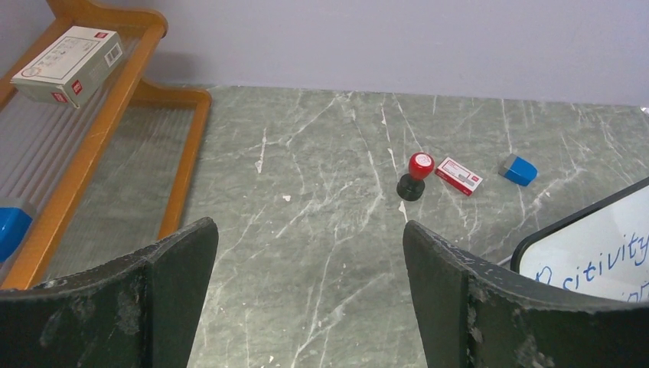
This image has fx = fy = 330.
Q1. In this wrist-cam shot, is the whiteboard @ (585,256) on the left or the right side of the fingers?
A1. right

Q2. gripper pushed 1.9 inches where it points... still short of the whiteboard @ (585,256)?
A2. yes

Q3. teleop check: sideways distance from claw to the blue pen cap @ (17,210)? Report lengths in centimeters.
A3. 24.4 to the left

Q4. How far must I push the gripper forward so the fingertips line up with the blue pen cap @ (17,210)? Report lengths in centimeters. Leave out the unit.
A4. 6.9

